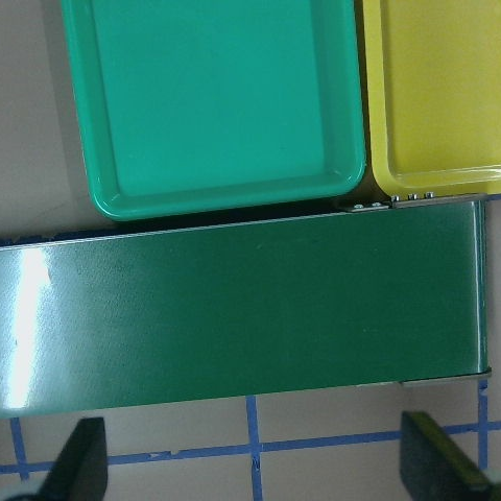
Q1. which way in the cam pic up or down so the jaws face the green tray at (219,103)
A1. up

Q2. How far in the gripper's pointing direction does the green tray at (219,103) lie beyond the fingertips? Roughly is fine.
A2. ~31 cm

